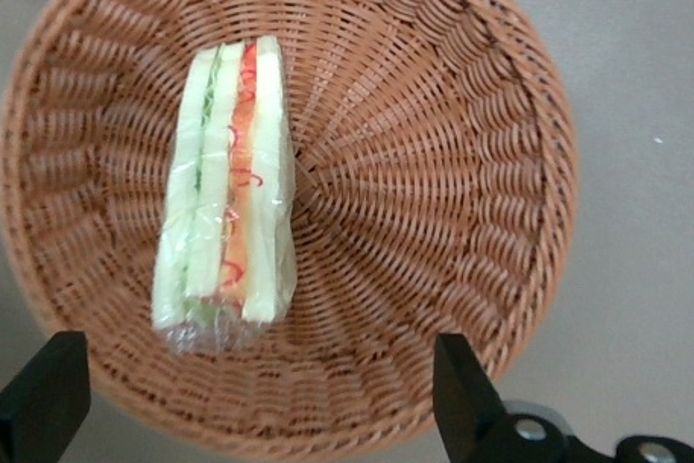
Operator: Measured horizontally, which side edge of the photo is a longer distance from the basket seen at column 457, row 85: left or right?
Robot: left
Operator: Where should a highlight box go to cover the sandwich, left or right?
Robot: left
